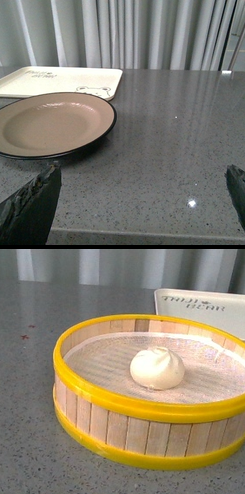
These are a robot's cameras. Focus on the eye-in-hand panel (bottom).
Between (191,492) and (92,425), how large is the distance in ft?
0.32

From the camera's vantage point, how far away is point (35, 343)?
0.51m

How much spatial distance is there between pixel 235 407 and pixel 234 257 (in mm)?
609

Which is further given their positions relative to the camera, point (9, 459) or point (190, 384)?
point (190, 384)

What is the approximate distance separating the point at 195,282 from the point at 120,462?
2.110 feet

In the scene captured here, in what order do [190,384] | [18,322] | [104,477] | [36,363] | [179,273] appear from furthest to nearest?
1. [179,273]
2. [18,322]
3. [36,363]
4. [190,384]
5. [104,477]

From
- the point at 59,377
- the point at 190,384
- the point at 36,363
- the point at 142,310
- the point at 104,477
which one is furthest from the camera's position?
the point at 142,310

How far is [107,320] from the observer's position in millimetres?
440

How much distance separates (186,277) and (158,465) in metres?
0.64

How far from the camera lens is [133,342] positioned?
0.46 meters

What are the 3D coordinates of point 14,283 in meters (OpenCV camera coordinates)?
(-0.249, -0.202, 0.800)

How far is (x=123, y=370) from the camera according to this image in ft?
1.31

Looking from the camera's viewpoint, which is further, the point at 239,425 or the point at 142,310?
the point at 142,310

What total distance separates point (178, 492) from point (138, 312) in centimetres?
45.5

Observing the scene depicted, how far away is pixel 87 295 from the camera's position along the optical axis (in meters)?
0.75

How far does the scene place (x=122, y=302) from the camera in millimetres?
728

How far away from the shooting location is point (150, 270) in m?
0.82

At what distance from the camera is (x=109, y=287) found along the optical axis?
817 millimetres

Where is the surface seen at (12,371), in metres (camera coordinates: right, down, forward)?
(-0.138, 0.001, 0.430)

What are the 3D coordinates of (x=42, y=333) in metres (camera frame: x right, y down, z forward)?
(-0.125, -0.059, 0.546)

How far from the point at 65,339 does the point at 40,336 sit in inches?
6.65

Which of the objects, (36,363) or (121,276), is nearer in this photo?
(36,363)

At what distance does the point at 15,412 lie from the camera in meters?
0.35
